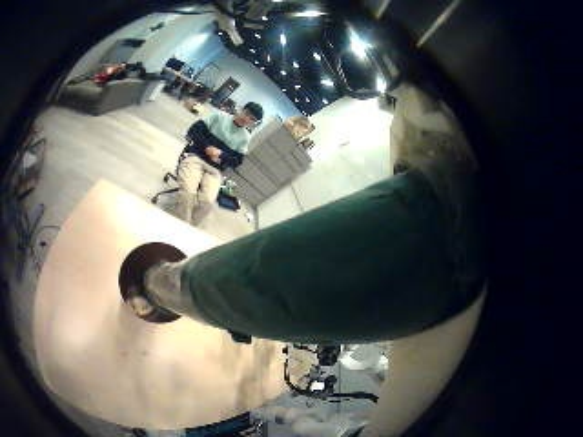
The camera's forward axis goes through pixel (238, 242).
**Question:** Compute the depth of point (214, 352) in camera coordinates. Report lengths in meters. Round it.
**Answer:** The camera is 0.38 meters from point (214, 352).

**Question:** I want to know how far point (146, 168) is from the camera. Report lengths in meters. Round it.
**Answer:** Looks like 1.27 meters.

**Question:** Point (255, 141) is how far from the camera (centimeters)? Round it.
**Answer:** Around 179 centimeters.

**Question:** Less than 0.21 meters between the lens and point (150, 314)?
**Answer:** yes

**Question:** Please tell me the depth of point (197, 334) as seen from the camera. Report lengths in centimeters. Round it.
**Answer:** Roughly 38 centimeters.

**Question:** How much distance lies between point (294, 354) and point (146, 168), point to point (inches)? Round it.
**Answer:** approx 77 inches

